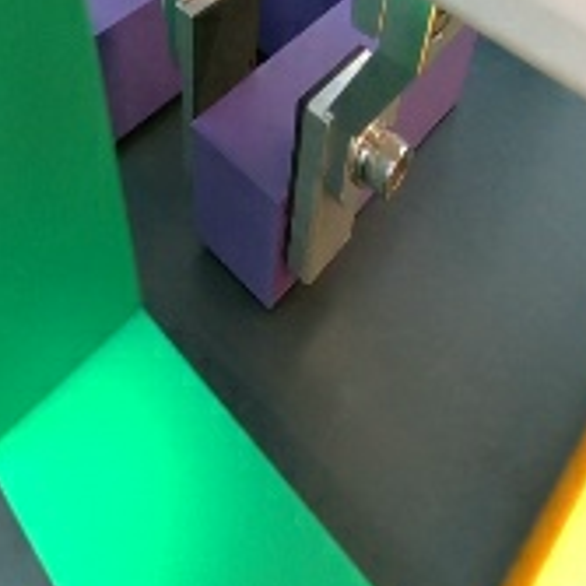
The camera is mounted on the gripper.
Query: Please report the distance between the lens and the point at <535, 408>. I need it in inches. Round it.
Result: around 6in
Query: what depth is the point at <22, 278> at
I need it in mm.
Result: around 68mm
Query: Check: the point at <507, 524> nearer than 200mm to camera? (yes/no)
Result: yes
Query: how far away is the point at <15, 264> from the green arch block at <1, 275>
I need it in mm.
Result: around 2mm
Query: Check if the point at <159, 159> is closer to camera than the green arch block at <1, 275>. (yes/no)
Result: no
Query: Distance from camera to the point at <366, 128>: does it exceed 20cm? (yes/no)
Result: no
